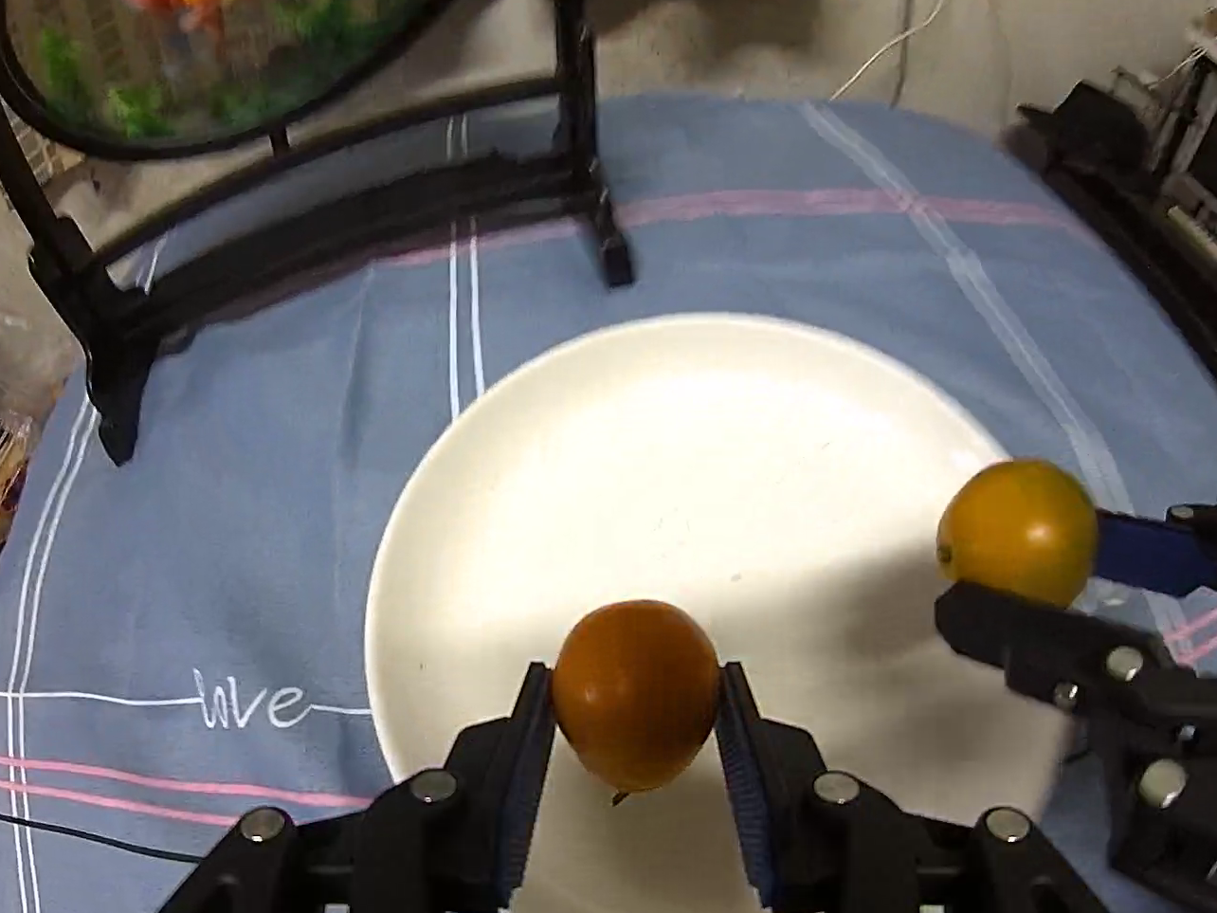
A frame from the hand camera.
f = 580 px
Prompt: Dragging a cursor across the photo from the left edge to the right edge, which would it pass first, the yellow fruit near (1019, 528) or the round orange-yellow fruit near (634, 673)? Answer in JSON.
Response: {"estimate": "the round orange-yellow fruit"}

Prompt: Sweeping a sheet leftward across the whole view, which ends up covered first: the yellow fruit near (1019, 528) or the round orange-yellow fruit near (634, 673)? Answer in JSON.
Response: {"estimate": "the yellow fruit"}

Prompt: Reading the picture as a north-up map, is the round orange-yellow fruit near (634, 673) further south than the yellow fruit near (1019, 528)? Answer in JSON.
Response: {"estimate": "yes"}

